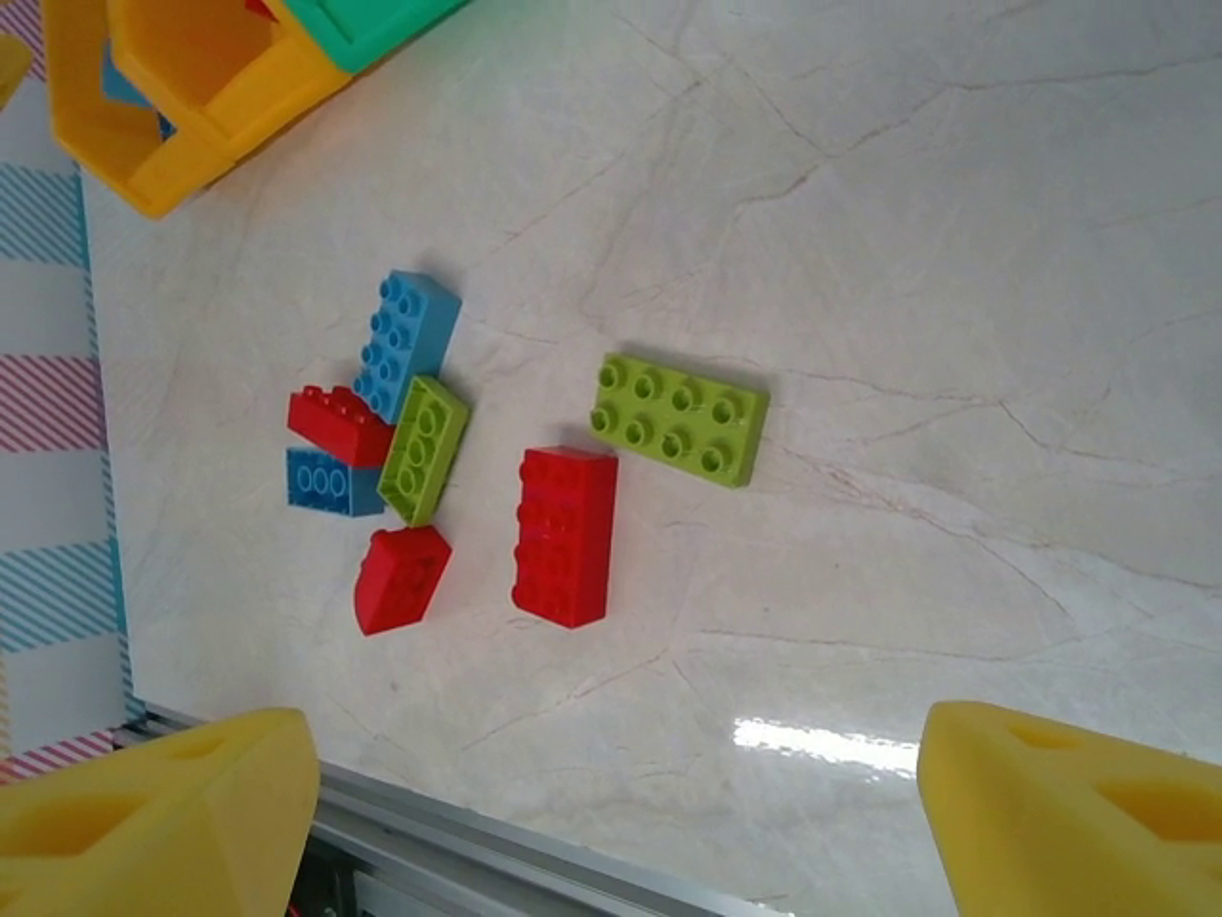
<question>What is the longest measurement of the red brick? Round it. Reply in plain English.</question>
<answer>Around 0.07m, longest side.</answer>
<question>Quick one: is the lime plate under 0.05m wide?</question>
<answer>yes</answer>
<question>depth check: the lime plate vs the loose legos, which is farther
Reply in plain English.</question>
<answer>The loose legos is deeper.</answer>
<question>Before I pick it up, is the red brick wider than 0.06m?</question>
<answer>no</answer>
